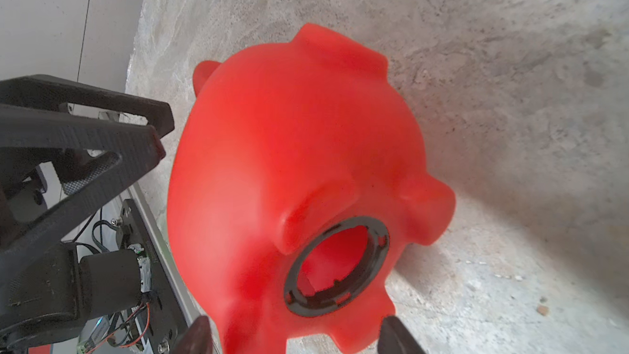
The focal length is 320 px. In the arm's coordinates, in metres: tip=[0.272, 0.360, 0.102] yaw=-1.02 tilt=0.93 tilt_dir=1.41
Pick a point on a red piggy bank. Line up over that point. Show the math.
Red piggy bank: pixel (304, 195)
Going straight down, the gripper lands at: (424, 272)
Gap right in the image ~ 0.016 m (measured in the arm's xy plane; from this camera angle, the point appears left of the landing spot)
Gap up in the image ~ 0.037 m
Image right, in the arm's axes = (cos(yaw), sin(yaw)) = (cos(-1.02), sin(-1.02)) = (0.523, -0.852)
Image up, in the arm's axes = (-sin(yaw), cos(yaw)) = (0.852, 0.523)
Move = gap right * image right + gap up * image up = 0.016 * (0.523, -0.852) + 0.037 * (0.852, 0.523) = (0.040, 0.006) m
New position = tip + move = (0.272, 0.360) + (0.040, 0.006) = (0.312, 0.366) m
Length of the move = sqrt(0.040**2 + 0.006**2) = 0.040 m
Lined up already (within 0.02 m)? 0.040 >= 0.02, so no
